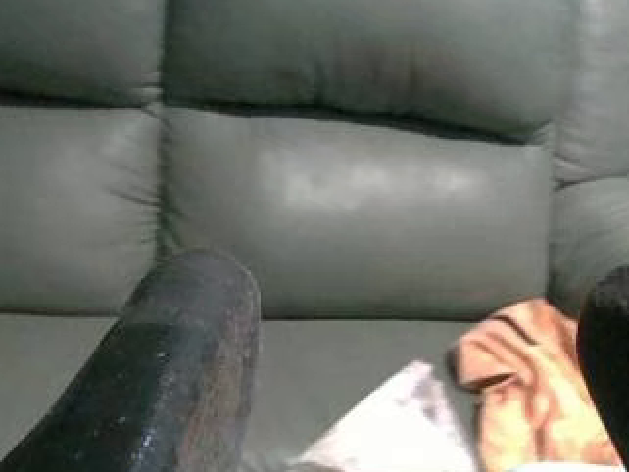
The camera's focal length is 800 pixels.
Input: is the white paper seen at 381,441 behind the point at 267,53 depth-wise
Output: No.
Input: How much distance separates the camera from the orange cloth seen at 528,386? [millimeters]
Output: 848mm.
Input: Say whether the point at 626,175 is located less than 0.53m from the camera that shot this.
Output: No.
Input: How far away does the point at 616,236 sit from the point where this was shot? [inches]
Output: 39.7in.
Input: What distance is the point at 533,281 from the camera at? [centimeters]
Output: 105.1cm.
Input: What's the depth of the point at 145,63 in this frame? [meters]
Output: 0.943m.
